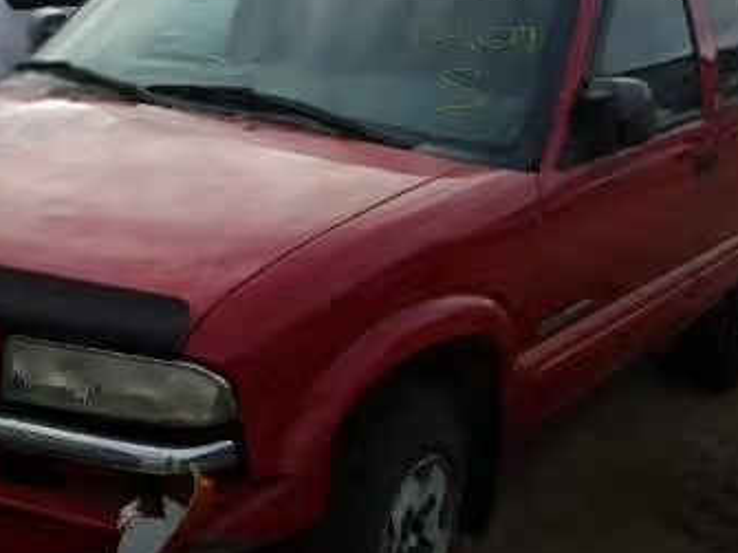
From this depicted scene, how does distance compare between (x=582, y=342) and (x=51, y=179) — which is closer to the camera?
(x=51, y=179)

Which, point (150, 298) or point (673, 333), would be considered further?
point (673, 333)

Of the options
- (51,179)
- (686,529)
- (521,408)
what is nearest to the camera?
(51,179)

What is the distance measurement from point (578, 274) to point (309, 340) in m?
1.34

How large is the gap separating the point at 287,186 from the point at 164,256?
0.51 metres

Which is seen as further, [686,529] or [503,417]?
[686,529]

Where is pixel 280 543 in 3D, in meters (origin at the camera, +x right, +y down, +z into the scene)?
(-0.18, 0.55, 2.94)

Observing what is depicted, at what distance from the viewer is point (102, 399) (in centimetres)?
261

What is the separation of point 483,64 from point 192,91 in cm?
79

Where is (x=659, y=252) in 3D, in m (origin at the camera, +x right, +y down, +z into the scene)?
(0.89, -0.08, 4.47)

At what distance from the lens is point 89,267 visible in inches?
106

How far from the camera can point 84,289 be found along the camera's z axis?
2641 mm

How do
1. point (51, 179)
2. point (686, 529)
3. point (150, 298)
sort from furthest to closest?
point (686, 529) > point (51, 179) > point (150, 298)

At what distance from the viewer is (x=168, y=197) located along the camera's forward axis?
3.06 metres

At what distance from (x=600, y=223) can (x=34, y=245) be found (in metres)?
1.77

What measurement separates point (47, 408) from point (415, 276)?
2.88 ft

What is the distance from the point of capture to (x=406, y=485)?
3223mm

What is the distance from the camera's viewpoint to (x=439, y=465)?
336 centimetres

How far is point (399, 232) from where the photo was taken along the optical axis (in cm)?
308

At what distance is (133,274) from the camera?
269 cm

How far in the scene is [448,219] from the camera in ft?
10.7

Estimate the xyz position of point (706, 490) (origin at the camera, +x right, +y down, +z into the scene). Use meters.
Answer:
(1.14, 0.72, 4.92)

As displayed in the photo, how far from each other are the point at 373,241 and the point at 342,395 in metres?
0.36
